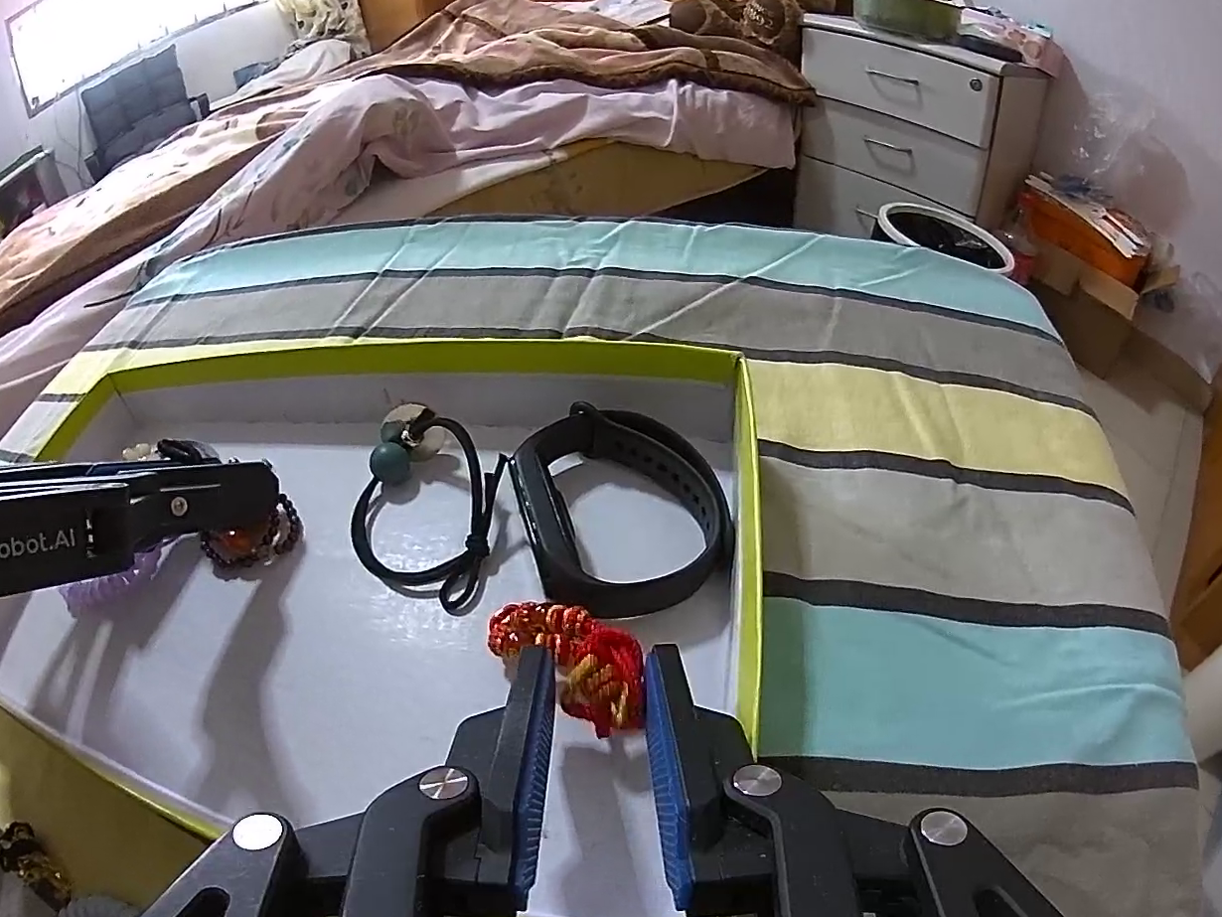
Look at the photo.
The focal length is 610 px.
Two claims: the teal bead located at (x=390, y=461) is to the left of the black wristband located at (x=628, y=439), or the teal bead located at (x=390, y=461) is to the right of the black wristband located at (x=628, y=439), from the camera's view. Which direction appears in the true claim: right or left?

left

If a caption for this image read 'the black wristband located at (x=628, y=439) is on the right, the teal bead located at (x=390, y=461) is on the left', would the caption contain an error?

no

